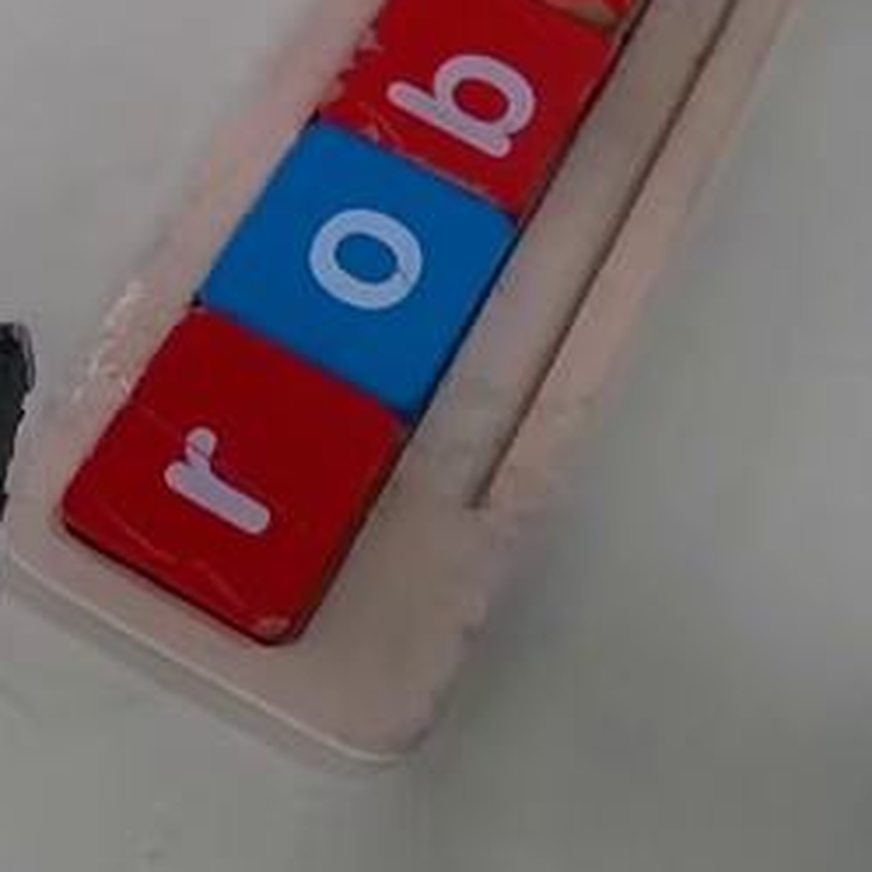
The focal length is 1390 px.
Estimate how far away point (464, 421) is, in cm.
17.5
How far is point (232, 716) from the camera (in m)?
0.16
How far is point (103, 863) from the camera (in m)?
0.16
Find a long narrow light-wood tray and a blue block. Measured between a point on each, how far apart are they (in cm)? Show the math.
Long narrow light-wood tray: pixel (358, 688), depth ≈ 16.3 cm
Blue block: pixel (365, 260), depth ≈ 17.6 cm
Difference across the image ≈ 5.0 cm
Depth difference = 17.6 - 16.3 = 1.3 cm
Total distance = sqrt(difference across the image^2 + depth difference^2) = sqrt(5.0^2 + 1.3^2) = 5.2 cm
